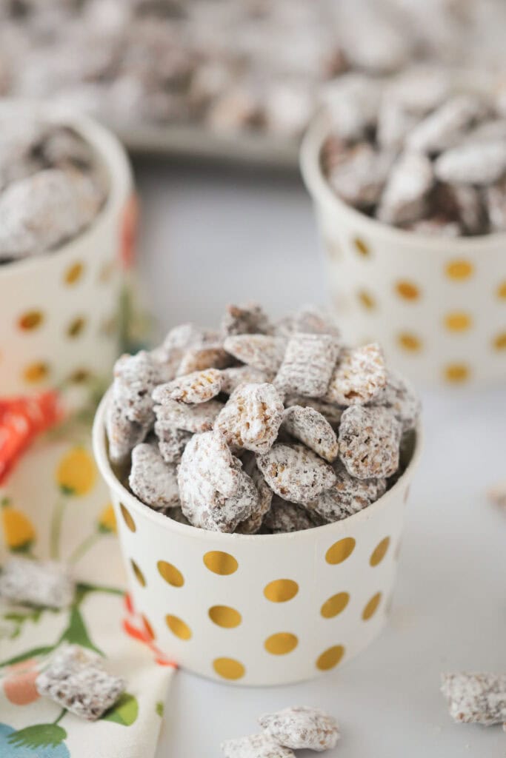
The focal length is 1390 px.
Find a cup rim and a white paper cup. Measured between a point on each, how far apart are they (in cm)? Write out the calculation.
Cup rim: at (242, 539), depth ≈ 39.0 cm
White paper cup: at (259, 586), depth ≈ 40.4 cm
Gap in the image plane ≈ 1.6 cm
Depth gap = 40.4 − 39.0 = 1.4 cm
Distance = √(gap in the image plane² + depth gap²) = √(1.6² + 1.4²) = 2.1 cm
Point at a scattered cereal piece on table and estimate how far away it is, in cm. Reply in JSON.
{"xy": [80, 682], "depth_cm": 42.4}
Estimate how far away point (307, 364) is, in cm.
40.9
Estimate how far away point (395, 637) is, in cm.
45.1
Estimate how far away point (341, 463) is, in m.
0.403
